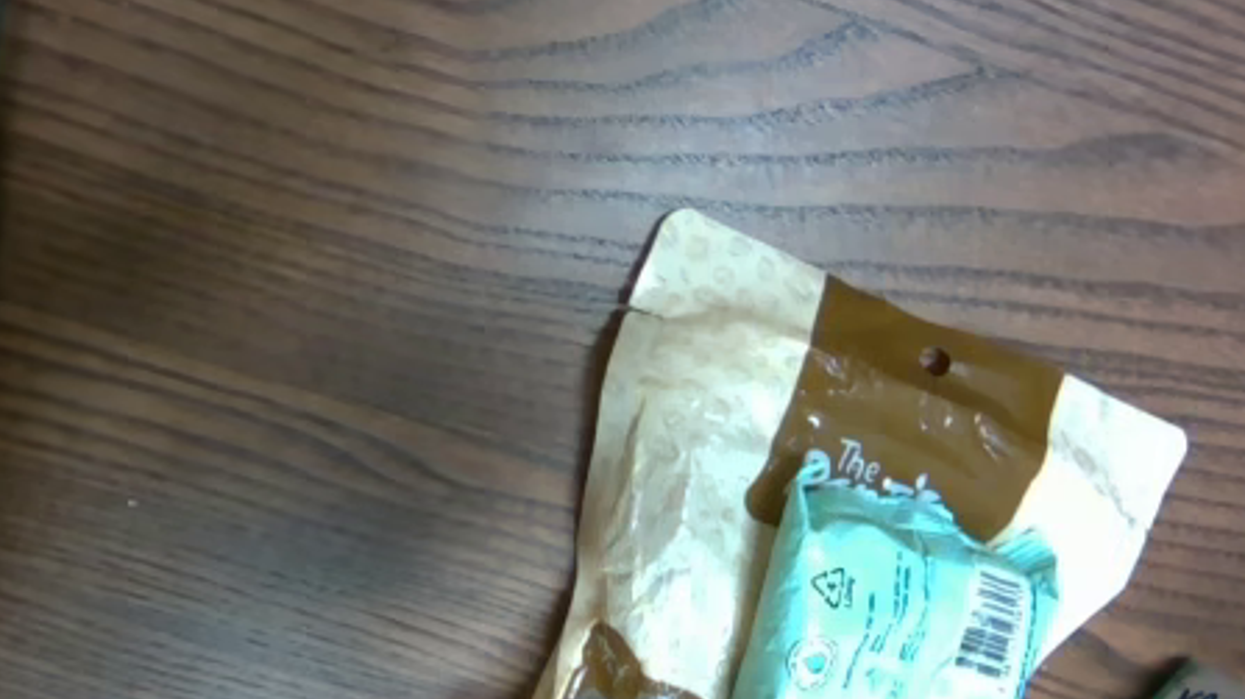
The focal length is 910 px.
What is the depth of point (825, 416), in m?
0.216
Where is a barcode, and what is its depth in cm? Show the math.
Location: (995, 625)
Edge pixels: (981, 672), (1005, 577)
Span in the image = √((1005 − 981)² + (672 − 577)²) = 98 px
Actual span ≈ 2.3 cm
Depth = focal length × actual span / span in the image = 910 × 2.3 / 98 = 21.4 cm
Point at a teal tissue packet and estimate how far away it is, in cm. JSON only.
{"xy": [903, 622], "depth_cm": 20.5}
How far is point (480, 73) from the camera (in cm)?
21.1
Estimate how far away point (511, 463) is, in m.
0.236
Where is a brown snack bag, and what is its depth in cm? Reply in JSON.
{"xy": [778, 380], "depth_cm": 21.4}
